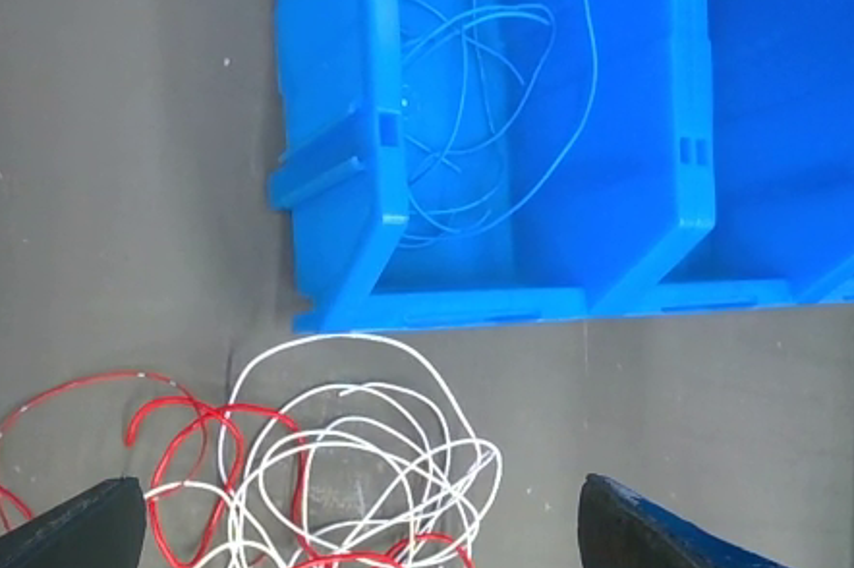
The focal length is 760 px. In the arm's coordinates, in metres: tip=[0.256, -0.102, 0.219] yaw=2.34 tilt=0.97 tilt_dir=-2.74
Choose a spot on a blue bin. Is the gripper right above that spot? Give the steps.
Blue bin: pixel (470, 178)
Going straight down, the gripper lands at: (149, 445)
Gap right in the picture ~ 0.166 m
Gap up in the picture ~ 0.137 m
Picture right, in the arm's axes = (cos(yaw), sin(yaw)) = (cos(2.34), sin(2.34)) = (-0.696, 0.718)
Picture up, in the arm's axes = (-sin(yaw), cos(yaw)) = (-0.718, -0.696)
Move = gap right * picture right + gap up * picture up = 0.166 * (-0.696, 0.718) + 0.137 * (-0.718, -0.696) = (-0.214, 0.024) m
Goal = tip + move = (0.256, -0.102) + (-0.214, 0.024) = (0.042, -0.078) m
Length of the move = sqrt((-0.214)**2 + 0.024**2) = 0.215 m
Lined up (within 0.02 m)? 0.215 >= 0.02, so no
